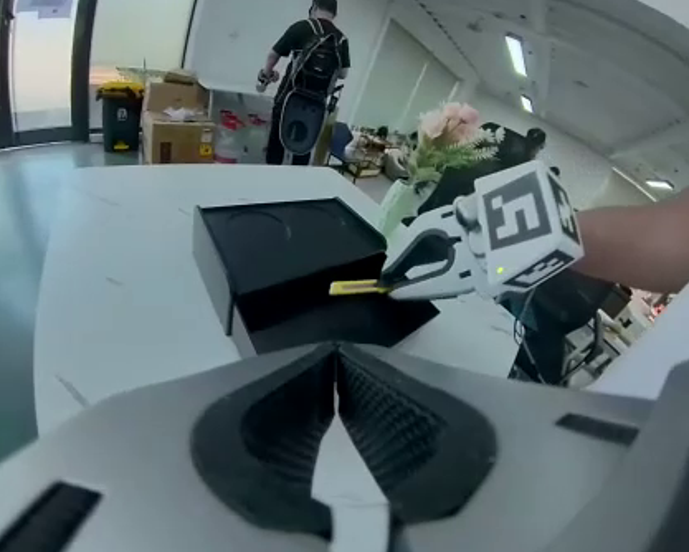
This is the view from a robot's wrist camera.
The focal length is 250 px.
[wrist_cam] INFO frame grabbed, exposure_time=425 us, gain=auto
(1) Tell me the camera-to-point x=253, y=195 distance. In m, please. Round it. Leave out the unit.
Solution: 0.5
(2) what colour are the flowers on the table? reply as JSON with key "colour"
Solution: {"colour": "pink"}
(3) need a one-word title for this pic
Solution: Workspace
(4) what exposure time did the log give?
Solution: 425 us
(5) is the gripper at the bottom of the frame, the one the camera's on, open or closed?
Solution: closed, tips together
